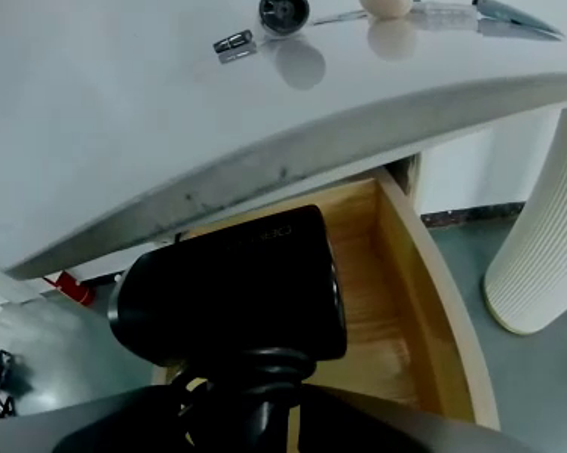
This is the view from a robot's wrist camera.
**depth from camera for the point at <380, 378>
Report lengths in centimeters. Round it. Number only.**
17

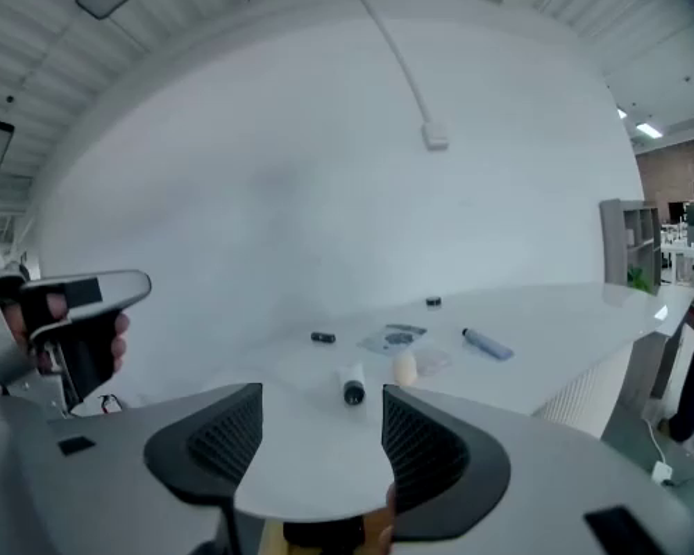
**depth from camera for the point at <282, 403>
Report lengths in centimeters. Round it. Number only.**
31

